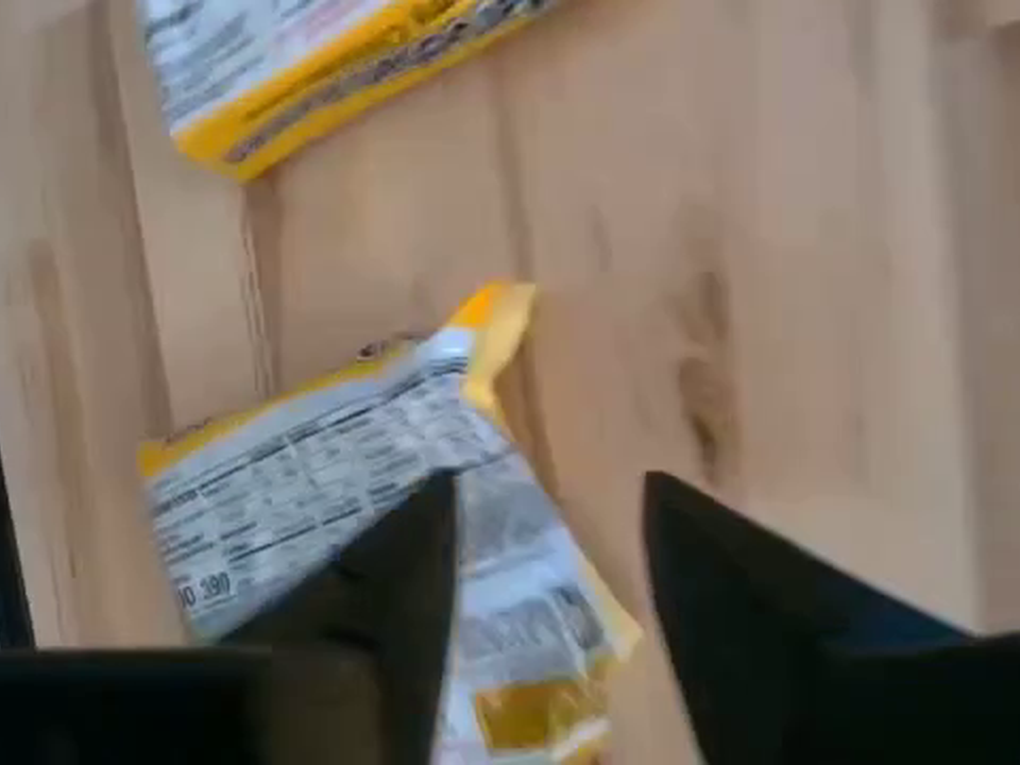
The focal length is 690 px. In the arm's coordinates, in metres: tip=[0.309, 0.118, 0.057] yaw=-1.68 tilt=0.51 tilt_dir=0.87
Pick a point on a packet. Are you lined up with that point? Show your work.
Packet: at (275, 481)
Where the gripper would land: (645, 439)
Gap right in the picture ~ -0.085 m
Gap up in the picture ~ -0.011 m
Picture right, in the arm's axes = (cos(yaw), sin(yaw)) = (cos(-1.68), sin(-1.68)) = (-0.109, -0.994)
Picture up, in the arm's axes = (-sin(yaw), cos(yaw)) = (0.994, -0.109)
Move = gap right * picture right + gap up * picture up = -0.085 * (-0.109, -0.994) + (-0.011) * (0.994, -0.109) = (-0.002, 0.086) m
New position = tip + move = (0.309, 0.118) + (-0.002, 0.086) = (0.307, 0.204) m
Distance to move = sqrt((-0.002)**2 + 0.086**2) = 0.086 m
Lined up (within 0.02 m)? 0.086 >= 0.02, so no
